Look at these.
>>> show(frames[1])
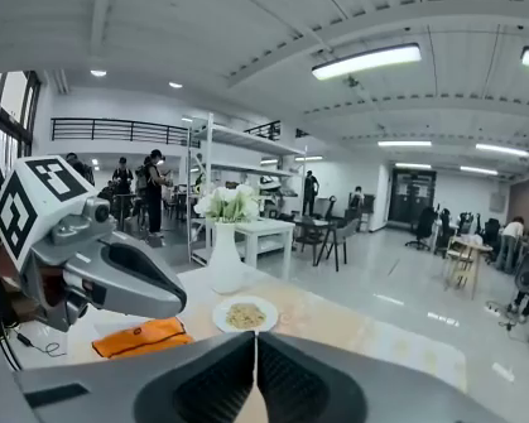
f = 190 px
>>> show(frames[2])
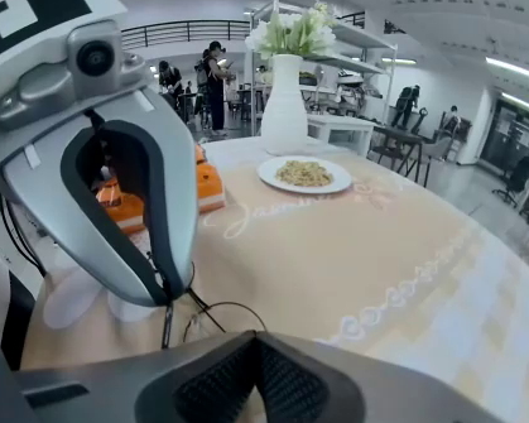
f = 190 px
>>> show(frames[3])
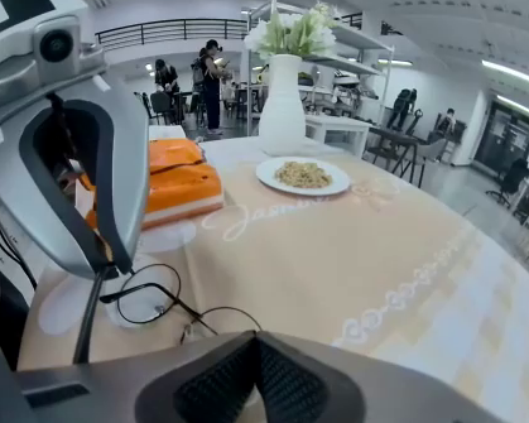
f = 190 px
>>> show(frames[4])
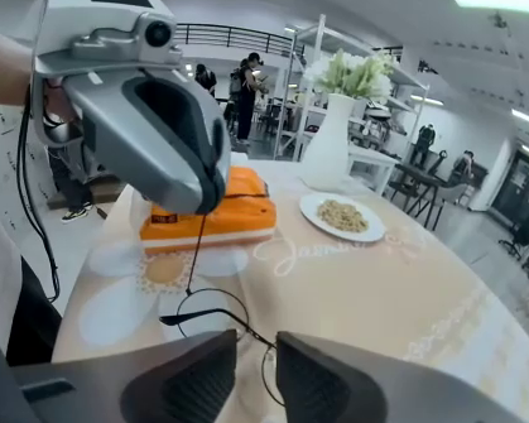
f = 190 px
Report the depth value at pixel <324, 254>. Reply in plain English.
Pixel <324, 254> sits about 0.24 m away.
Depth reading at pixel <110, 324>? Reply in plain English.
Somewhere near 0.12 m.
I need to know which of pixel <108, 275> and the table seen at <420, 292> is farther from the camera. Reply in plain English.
The table seen at <420, 292> is deeper.
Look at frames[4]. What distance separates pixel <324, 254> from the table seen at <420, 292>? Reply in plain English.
Best guess: 0.14 m.
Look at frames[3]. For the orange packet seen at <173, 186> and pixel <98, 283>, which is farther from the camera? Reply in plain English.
The orange packet seen at <173, 186> is the farther one.
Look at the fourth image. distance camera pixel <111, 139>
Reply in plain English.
The camera is 0.07 m from pixel <111, 139>.
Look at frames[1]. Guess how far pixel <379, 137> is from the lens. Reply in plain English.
4.41 m from the camera.
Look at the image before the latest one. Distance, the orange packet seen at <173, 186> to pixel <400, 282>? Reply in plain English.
The distance is about 0.25 m.
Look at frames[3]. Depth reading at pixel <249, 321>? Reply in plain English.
0.12 m, roughly.
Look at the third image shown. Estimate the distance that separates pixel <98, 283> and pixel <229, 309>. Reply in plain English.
Roughly 0.09 m.
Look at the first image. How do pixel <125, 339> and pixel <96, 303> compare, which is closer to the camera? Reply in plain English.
Closer: pixel <96, 303>
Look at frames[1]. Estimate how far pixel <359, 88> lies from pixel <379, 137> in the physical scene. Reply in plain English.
~2.68 m
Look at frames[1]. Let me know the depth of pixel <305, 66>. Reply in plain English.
Estimated at 2.32 m.
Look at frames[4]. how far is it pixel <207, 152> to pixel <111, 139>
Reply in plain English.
I'd say 0.05 m.
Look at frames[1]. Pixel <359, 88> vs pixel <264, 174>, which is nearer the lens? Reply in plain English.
Pixel <359, 88> is closest.
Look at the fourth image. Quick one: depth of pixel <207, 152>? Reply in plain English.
It's about 0.10 m away.
